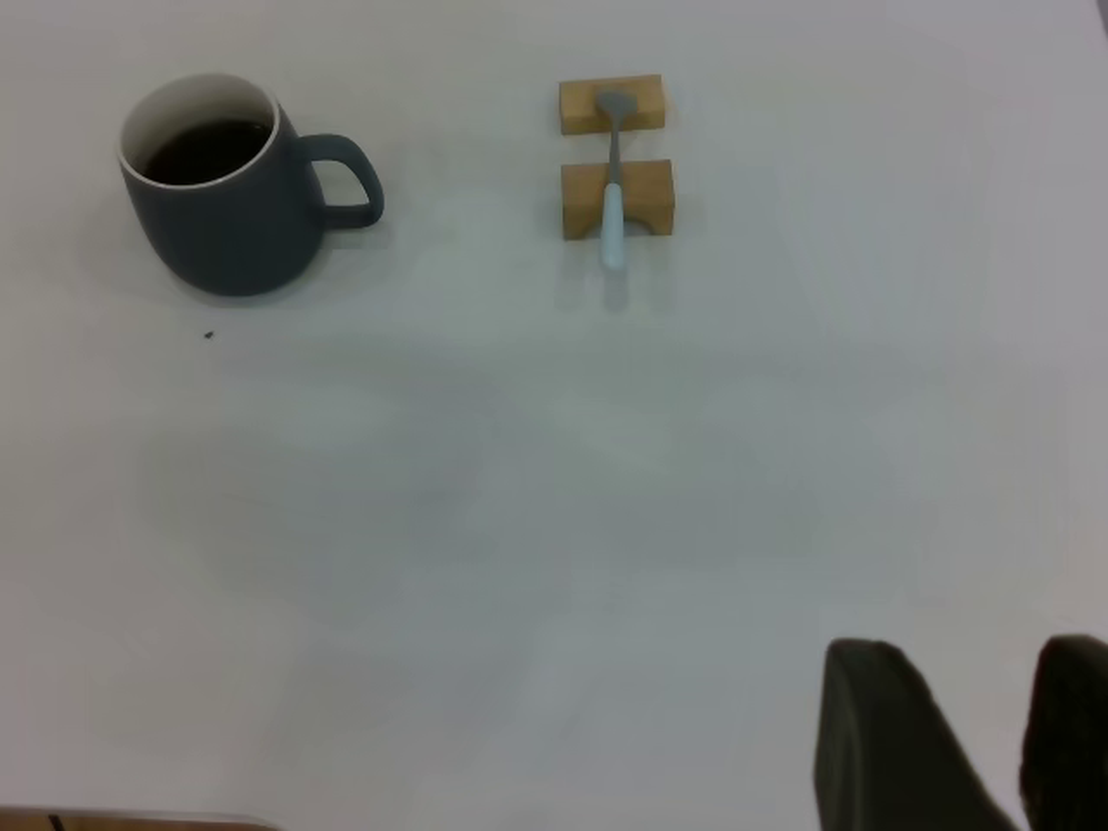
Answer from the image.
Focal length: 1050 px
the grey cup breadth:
9.5 cm
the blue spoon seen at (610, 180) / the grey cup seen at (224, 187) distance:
19.9 cm
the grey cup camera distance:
50.6 cm
